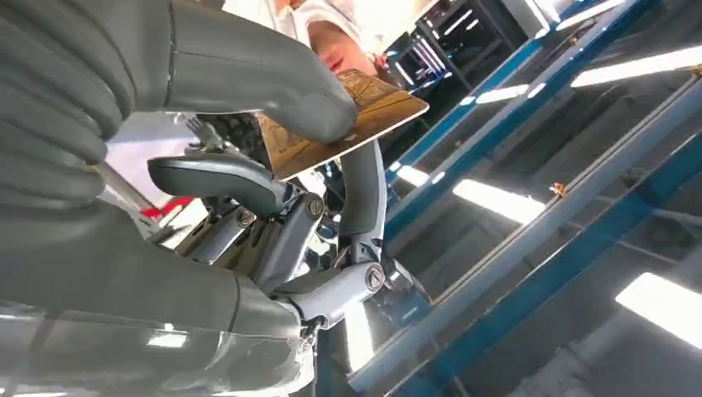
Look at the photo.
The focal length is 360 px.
### How far back from the lens is the spot at pixel (680, 171)?
Options: 3.1 m | 2.0 m
2.0 m

### How far back from the lens is the spot at pixel (498, 269)?
Options: 2.4 m | 3.8 m
2.4 m

### How far back from the lens is the spot at pixel (651, 215)?
Options: 3.7 m | 2.0 m | 6.8 m
2.0 m

